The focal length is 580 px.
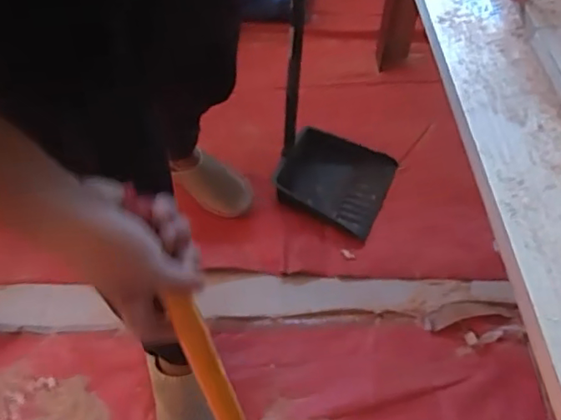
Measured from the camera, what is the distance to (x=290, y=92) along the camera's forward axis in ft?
4.293

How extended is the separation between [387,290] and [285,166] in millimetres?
400

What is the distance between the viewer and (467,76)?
1.699 feet

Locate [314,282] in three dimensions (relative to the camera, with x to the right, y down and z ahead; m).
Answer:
(0.077, 0.166, 1.312)

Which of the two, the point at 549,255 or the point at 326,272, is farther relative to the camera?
the point at 326,272

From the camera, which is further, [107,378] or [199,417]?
[107,378]

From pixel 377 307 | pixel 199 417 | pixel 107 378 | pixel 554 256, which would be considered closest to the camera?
pixel 554 256

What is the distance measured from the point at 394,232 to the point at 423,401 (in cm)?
47.7

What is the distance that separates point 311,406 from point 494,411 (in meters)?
0.360

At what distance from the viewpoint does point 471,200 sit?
1.539m

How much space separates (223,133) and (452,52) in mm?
1075

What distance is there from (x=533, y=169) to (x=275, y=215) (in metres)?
0.972

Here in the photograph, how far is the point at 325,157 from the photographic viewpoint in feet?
5.120

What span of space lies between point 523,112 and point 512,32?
116 mm

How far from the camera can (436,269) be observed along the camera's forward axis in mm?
1383

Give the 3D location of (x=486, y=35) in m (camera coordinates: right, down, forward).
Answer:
(0.197, -0.167, 0.560)

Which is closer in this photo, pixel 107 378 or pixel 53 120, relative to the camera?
pixel 53 120

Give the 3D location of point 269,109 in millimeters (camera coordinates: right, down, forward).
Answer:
(-30, -262, 1517)

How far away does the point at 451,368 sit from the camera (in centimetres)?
119.1

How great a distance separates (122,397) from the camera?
1.130 meters

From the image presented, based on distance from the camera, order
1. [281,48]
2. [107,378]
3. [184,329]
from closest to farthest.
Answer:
[184,329] < [107,378] < [281,48]

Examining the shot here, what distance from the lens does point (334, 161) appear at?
155.3 centimetres

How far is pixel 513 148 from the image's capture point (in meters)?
0.462
